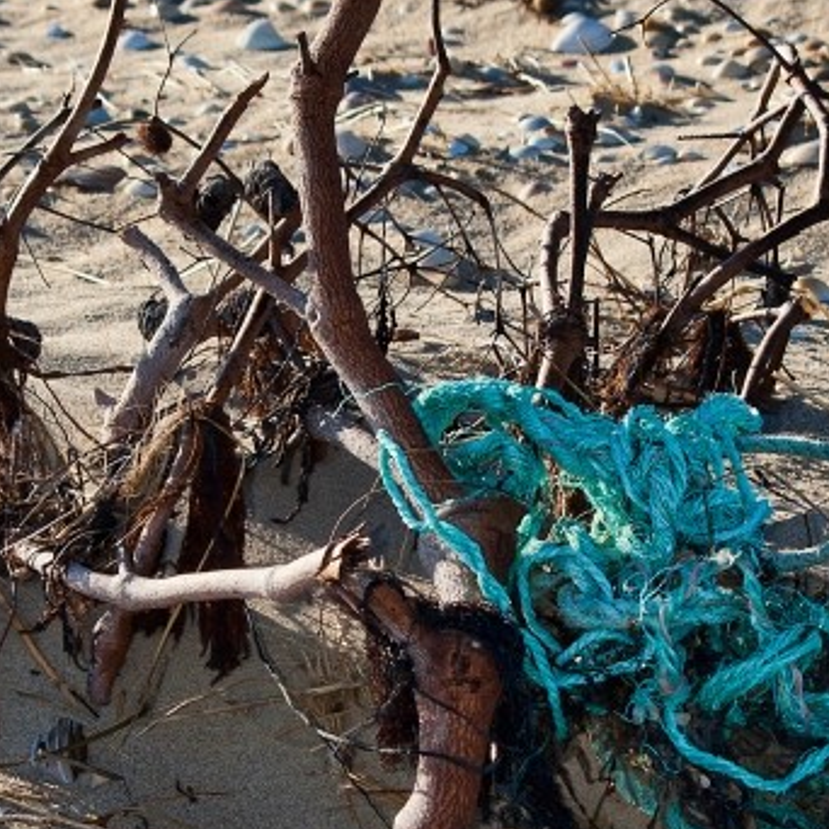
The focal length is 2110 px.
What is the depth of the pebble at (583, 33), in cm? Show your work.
Edges: (556, 31), (623, 46)
Real span ≈ 20.9 cm
Span in pixels = √((623 − 556)² + (46 − 31)²) = 69 px
Distance = focal length × real span / span in pixels = 2110 × 20.9 / 69 = 639.1 cm
